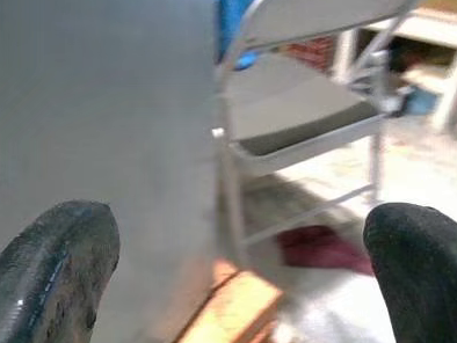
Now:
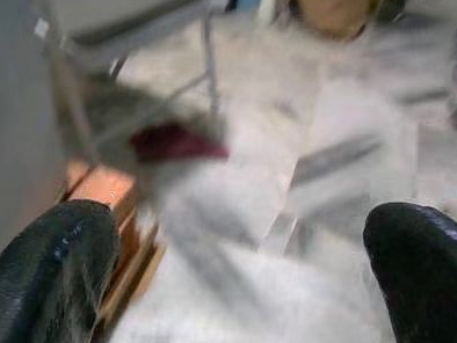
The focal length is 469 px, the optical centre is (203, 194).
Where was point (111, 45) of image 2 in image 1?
[280, 155]
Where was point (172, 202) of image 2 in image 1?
[313, 314]
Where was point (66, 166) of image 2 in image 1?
[216, 267]
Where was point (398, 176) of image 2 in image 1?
out of view
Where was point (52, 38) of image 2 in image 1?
[224, 141]
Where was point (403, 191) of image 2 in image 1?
out of view
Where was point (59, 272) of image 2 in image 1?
on the gripper
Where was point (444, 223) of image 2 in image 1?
on the gripper
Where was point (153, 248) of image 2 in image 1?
out of view
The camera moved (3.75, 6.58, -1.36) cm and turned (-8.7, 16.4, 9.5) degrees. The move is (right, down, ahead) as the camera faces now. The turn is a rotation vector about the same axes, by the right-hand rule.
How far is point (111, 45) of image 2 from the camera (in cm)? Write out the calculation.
Match in image 1: (280, 155)
Lens distortion: small
With the camera's turn undone = (280, 155) rotated by (8.7, -16.4, -9.5) degrees = (132, 81)
Parallax in y = 81 - 45 = 36 px
Pixels from centre = 81 - 194 = -113 px
Depth = (focal length × move down - pixels from centre × move ahead) / parallax = (469 × 6.58 - (-113) × (-1.36)) / 36 = (3086.02 - 153.68) / 36 = 2932.34 / 36 = 81.5 cm
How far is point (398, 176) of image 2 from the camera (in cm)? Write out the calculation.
Match in image 1: out of view, so can't triangulate
Depth by eye ≈ 118.0 cm
